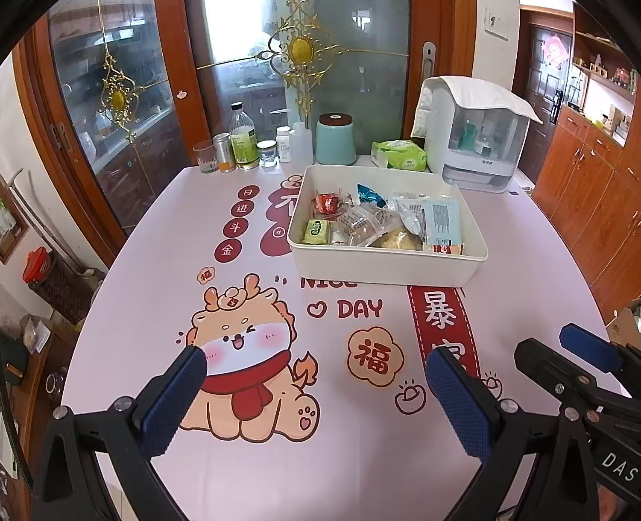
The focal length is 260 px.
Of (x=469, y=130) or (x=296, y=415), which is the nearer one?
(x=296, y=415)

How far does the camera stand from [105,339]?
0.343 m

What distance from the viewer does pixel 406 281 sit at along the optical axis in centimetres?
39.8

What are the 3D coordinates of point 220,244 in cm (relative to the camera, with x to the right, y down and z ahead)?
(-19.5, -3.2, 48.9)

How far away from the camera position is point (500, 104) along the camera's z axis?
0.415 metres

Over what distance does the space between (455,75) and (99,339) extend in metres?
1.033

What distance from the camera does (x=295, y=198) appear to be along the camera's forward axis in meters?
0.581

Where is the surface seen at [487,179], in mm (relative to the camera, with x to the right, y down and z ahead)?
(447, -223, 581)

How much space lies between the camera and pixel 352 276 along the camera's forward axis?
400 mm

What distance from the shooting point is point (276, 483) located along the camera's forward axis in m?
0.221

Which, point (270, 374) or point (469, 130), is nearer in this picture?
point (270, 374)

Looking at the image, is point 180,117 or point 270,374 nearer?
point 270,374

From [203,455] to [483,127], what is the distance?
82.8 centimetres

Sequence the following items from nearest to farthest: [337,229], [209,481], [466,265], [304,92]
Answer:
[209,481] → [466,265] → [337,229] → [304,92]

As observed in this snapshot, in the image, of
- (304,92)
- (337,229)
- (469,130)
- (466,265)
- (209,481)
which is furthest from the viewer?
(304,92)

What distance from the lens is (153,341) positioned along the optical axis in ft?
1.137

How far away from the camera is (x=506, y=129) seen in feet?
1.546

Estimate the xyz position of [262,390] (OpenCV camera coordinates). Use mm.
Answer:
(-75, 167, 304)

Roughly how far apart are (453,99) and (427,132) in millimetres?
174

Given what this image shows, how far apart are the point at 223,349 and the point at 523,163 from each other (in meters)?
3.496

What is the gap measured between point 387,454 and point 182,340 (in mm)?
331

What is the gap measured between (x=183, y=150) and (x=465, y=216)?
86.5 cm

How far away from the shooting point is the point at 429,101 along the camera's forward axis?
0.554 meters
